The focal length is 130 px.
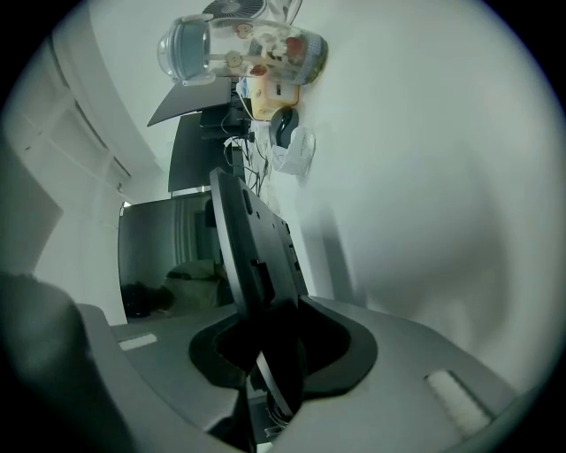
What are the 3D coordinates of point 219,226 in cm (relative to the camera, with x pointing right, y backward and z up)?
(-3.6, -7.0, 0.1)

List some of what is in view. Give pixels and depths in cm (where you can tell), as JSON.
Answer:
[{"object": "desk", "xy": [424, 221]}, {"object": "keyboard", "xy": [252, 249], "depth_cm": 8.0}]

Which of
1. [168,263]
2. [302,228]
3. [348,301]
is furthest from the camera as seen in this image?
[168,263]

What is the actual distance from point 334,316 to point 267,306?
4.0 cm

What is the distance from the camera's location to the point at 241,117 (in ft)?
0.81

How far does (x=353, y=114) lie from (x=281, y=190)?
21.2 cm

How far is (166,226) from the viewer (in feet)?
8.03

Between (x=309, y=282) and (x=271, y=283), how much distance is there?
0.510ft

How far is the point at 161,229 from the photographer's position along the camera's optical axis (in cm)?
239.5

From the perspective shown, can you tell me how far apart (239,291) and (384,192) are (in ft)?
0.38

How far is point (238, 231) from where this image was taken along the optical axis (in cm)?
7.4

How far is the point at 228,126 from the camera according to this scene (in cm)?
54.3

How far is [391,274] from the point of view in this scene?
82 millimetres

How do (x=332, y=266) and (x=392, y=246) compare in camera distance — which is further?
(x=332, y=266)

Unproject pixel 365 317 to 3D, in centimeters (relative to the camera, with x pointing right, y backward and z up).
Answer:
(4.6, -6.0, -5.1)

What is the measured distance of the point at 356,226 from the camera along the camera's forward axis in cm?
11.3

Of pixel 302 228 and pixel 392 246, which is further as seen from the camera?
pixel 302 228

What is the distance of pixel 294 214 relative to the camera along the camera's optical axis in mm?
245
